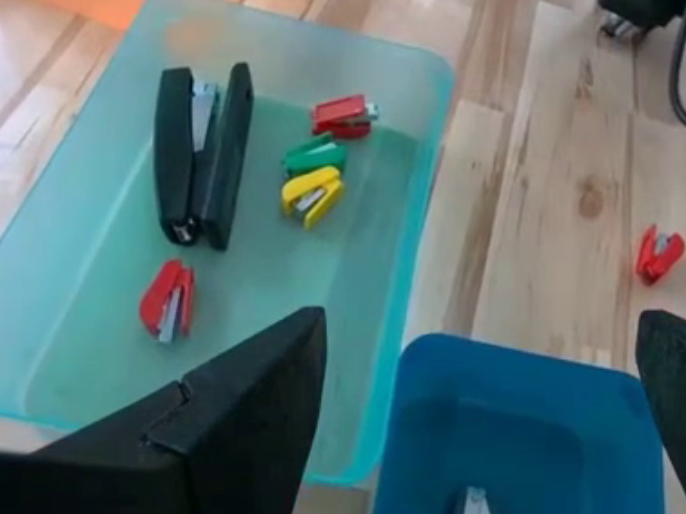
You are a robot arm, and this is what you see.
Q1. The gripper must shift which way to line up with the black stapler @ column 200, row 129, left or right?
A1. Left

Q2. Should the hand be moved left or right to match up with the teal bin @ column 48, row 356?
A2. Left

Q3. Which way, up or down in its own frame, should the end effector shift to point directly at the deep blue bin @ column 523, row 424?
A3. Down

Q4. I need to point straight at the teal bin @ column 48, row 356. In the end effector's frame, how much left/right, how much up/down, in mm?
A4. 209 millimeters to the left / 102 millimeters down

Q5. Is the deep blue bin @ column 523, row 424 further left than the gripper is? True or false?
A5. False

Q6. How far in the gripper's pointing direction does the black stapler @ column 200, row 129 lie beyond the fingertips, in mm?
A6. 266 millimeters

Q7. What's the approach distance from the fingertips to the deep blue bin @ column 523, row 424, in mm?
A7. 182 millimeters

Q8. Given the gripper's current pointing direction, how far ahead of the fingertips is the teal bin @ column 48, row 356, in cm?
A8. 16.7 centimeters

